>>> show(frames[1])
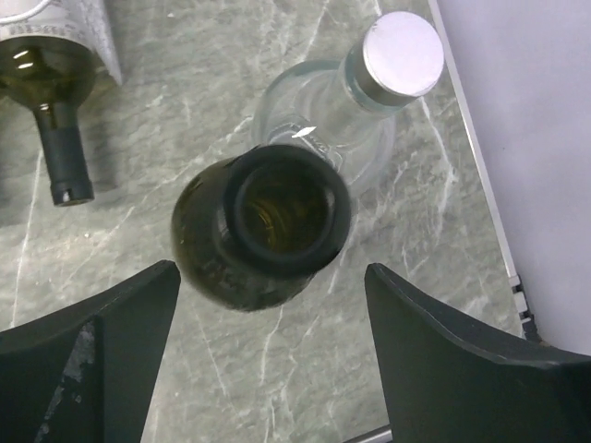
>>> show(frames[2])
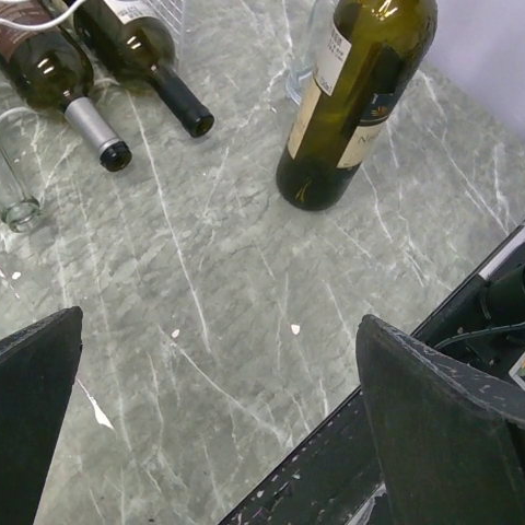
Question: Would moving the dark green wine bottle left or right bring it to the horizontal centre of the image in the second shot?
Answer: right

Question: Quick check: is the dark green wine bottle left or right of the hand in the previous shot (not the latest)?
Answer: left

